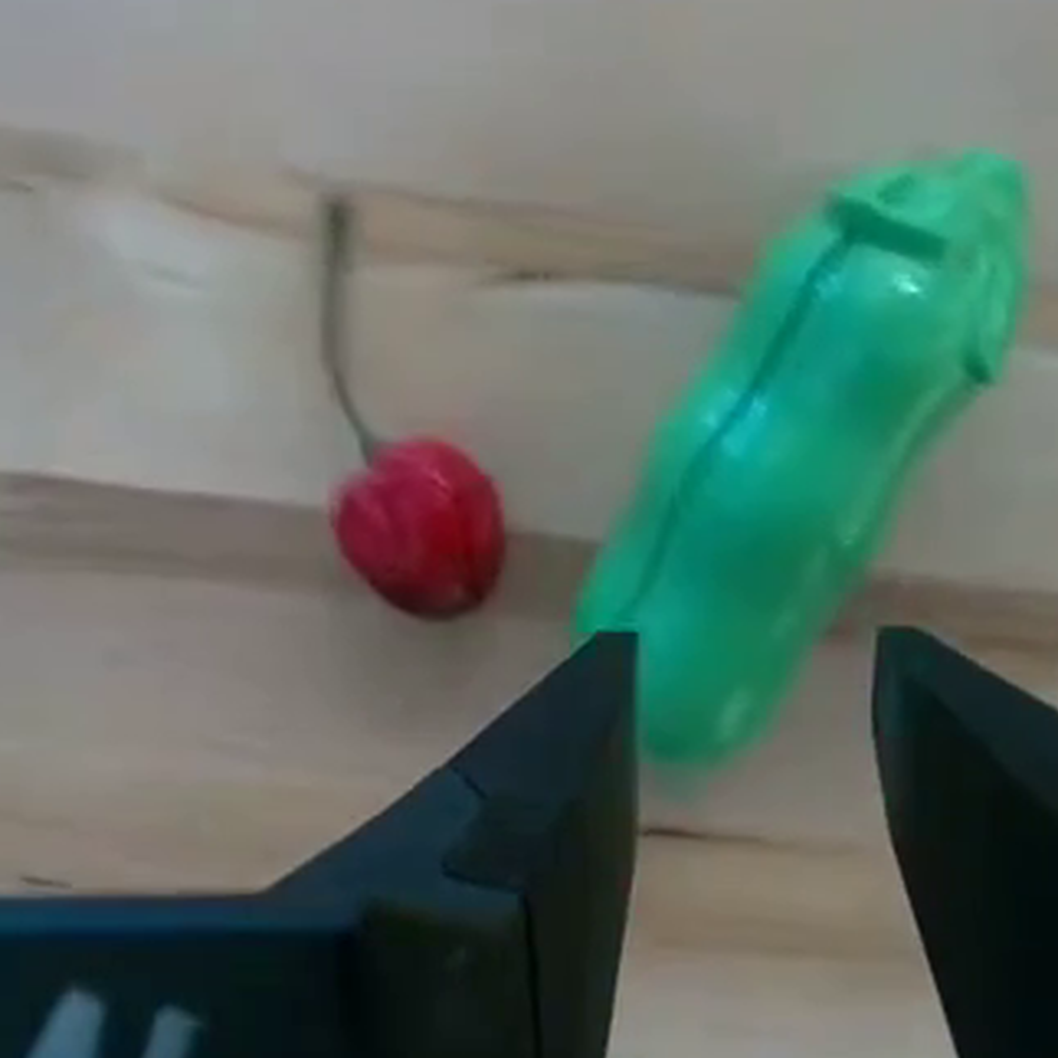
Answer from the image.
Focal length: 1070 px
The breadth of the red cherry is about 24 millimetres.
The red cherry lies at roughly 139 millimetres from the camera.
